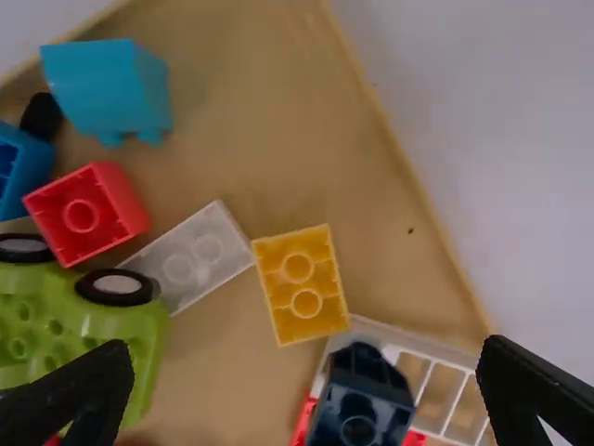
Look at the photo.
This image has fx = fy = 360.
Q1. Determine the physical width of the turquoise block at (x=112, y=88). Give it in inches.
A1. Close to 1.6 in.

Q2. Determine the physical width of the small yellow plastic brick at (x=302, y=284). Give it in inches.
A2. Close to 1.2 in.

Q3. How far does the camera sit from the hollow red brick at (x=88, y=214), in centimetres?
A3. About 14.8 cm from the camera.

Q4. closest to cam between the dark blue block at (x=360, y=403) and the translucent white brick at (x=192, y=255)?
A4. The dark blue block sits closer.

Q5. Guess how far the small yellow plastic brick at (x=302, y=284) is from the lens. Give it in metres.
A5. Somewhere near 0.148 m.

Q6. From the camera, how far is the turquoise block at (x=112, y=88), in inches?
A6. It's roughly 4.9 in from the lens.

